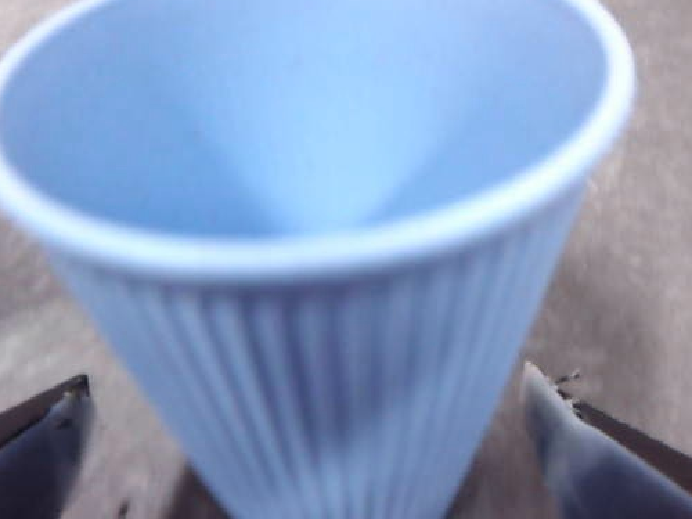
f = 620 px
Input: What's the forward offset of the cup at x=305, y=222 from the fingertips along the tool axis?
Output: about 0.9 in
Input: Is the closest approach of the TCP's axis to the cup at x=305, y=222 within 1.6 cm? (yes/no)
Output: no
